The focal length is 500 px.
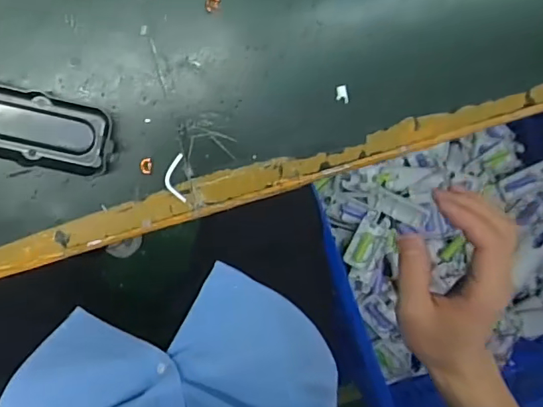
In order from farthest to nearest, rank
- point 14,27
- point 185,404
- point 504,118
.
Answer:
point 185,404 → point 504,118 → point 14,27

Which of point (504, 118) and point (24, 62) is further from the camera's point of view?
point (504, 118)

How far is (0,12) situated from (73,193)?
0.459 feet

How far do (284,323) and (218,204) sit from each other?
7.51 inches

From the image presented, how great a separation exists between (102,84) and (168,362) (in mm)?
296

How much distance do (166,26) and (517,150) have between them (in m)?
0.787

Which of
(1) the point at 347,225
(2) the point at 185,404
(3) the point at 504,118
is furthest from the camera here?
(1) the point at 347,225

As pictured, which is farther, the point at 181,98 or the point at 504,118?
the point at 504,118

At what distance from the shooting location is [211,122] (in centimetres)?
36.9

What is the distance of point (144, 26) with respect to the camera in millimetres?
344

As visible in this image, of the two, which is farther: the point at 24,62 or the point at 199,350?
the point at 199,350

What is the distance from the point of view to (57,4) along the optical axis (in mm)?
325

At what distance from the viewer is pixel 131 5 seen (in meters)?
0.339

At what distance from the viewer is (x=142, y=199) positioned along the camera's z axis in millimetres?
368

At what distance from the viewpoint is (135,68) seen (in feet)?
1.144

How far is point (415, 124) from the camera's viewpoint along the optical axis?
411 mm

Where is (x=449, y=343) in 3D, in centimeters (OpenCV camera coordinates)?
(12.0, 9.8, 39.0)

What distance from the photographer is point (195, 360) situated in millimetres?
511

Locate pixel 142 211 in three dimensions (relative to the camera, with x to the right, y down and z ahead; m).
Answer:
(-0.100, 0.006, 0.369)

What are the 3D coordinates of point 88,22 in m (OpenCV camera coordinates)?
(-0.132, -0.131, 0.333)

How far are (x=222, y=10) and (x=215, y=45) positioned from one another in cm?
2.5

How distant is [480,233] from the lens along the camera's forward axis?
35.7 cm

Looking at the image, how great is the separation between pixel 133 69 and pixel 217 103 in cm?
6.7
